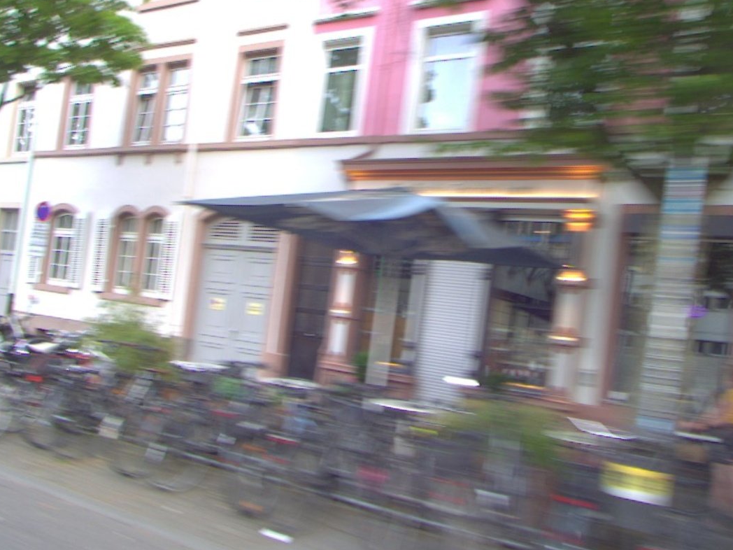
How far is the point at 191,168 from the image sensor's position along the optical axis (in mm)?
15170

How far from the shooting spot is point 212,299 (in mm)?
14817

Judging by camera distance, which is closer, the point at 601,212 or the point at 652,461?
the point at 652,461

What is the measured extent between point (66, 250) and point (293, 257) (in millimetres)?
7631

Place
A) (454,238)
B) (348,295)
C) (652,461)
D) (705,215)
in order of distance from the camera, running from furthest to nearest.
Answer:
(348,295) → (454,238) → (705,215) → (652,461)

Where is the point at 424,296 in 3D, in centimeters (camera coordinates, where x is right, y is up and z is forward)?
(99, -36, 1160)

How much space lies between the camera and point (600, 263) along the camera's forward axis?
10.1 metres

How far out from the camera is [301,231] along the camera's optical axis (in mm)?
7843

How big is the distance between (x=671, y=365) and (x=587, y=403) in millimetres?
5148

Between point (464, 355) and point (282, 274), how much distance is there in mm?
4166

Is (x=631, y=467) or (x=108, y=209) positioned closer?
(x=631, y=467)

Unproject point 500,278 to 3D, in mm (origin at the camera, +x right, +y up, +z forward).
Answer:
(2194, -66, 11203)

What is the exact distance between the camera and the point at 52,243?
59.2 ft

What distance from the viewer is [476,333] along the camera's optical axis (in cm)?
1087

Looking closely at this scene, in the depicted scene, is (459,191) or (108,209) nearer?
(459,191)

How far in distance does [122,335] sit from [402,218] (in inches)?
193

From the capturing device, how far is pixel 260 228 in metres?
7.61

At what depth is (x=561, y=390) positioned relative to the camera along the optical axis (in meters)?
9.93

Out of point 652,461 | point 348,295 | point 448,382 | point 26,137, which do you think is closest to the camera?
point 652,461

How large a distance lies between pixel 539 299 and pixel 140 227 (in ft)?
30.1

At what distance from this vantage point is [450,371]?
11222 millimetres

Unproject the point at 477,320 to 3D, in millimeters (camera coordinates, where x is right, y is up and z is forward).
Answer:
(1781, -708, 10915)

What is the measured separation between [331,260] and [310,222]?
17.7 ft
